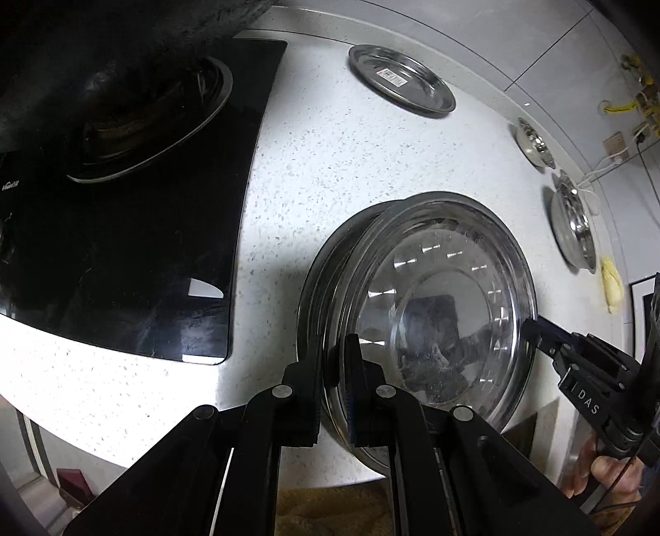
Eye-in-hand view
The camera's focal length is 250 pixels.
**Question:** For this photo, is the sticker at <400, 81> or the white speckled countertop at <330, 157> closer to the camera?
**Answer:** The white speckled countertop

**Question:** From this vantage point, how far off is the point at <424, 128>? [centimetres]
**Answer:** Around 25.9 centimetres

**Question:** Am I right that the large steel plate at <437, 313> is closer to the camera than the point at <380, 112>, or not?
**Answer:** Yes

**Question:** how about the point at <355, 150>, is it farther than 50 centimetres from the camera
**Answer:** No

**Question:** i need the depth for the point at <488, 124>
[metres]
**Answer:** Around 0.332 metres

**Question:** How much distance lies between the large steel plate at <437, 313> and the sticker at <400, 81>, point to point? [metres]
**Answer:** Around 0.344 metres

